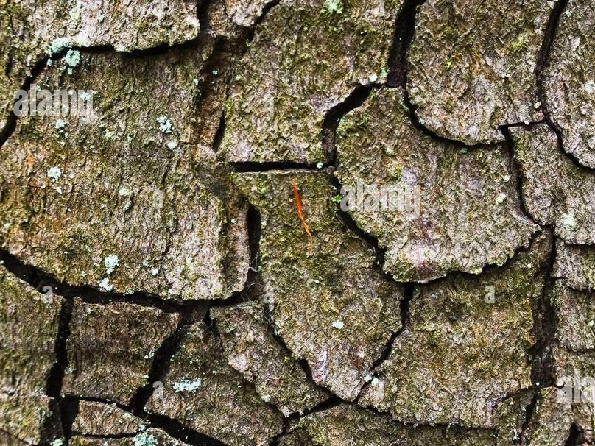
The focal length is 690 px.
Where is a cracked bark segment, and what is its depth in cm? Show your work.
Pixel: (118, 187)
Endpoints: (6, 143), (244, 235)
Apparent size = sqrt((244 - 6)**2 + (235 - 143)**2) = 255 px
Real size ~ 7.5 cm
Depth = focal length * real size / apparent size = 690 * 7.5 / 255 = 20.3 cm
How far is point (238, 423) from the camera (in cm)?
21.0
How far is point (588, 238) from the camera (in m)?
0.21
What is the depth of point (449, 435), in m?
0.21
